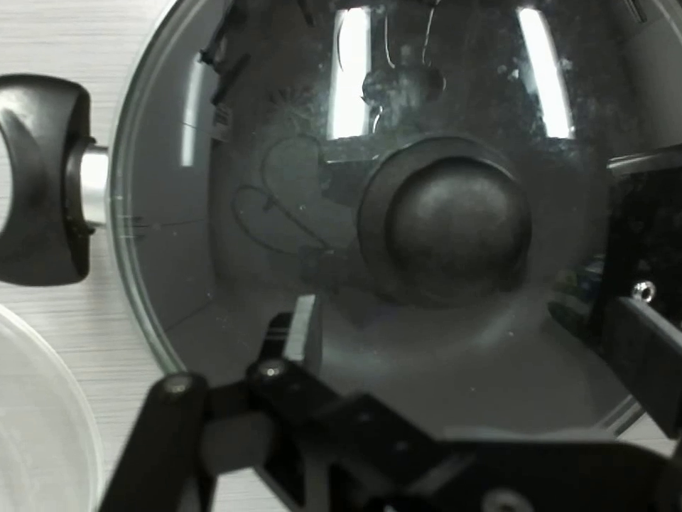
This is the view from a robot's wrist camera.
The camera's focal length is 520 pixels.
I'd like the distance from the camera to the surface at column 31, row 195.
Looks like 20.3 cm.
How far away from the viewer does the surface at column 652, row 358 sit?
The depth is 13.3 cm.
What's the as-the-crow-flies distance from the surface at column 467, row 459 to the surface at column 118, row 330?
28.9 cm
Am I right that the surface at column 467, row 459 is closer to the camera than the surface at column 118, row 330, or not?
Yes.
checking depth order, the surface at column 32, row 396 or the surface at column 408, row 483 nearer the camera?
The surface at column 408, row 483 is the nearer one.
